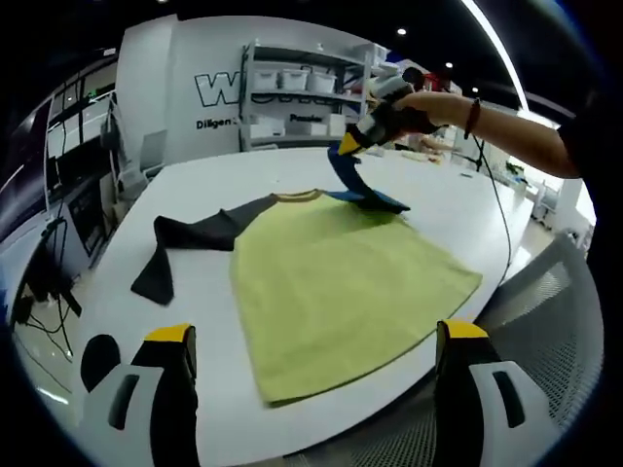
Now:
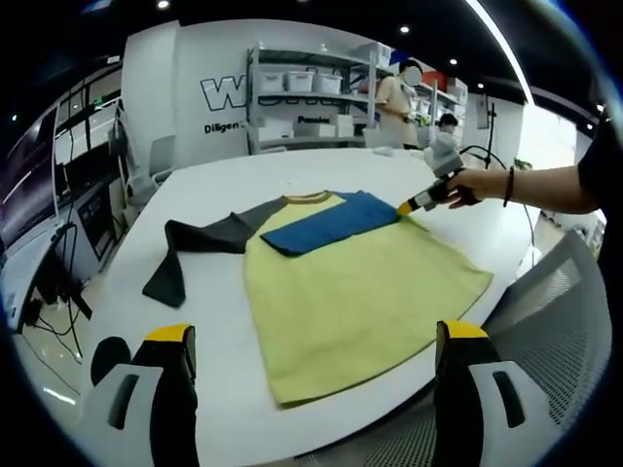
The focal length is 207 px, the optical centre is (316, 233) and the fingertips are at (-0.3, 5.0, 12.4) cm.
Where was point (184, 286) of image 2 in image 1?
[172, 284]
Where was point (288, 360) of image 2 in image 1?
[277, 359]
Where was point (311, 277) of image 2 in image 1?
[300, 276]
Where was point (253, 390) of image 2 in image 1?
[242, 388]
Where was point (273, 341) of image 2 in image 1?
[261, 339]
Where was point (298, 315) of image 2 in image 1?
[286, 314]
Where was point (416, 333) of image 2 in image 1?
[404, 332]
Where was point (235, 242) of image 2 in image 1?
[223, 239]
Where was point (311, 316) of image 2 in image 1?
[300, 315]
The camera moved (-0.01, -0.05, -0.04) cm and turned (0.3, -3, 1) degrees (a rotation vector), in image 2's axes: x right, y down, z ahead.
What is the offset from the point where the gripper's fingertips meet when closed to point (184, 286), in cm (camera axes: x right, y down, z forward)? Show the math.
In image 1: (172, 284)
Lens distortion: too large to triangulate
Estimated depth ≈ 24.8 cm
Right of the camera ≈ -19.1 cm
Down from the camera ≈ 7.7 cm
Offset = (right, down, depth) − fingertips = (-19.1, 7.7, 24.8) − (-0.3, 5.0, 12.4) = (-18.8, 2.7, 12.4) cm
Between the fingers? no
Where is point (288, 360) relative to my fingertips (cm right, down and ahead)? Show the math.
In image 1: (277, 359)
Lens distortion: too large to triangulate
Estimated depth ≈ 17.5 cm
Right of the camera ≈ -2.7 cm
Down from the camera ≈ 12.5 cm
Offset = (right, down, depth) − fingertips = (-2.7, 12.5, 17.5) − (-0.3, 5.0, 12.4) = (-2.4, 7.5, 5.1) cm
Between the fingers? no
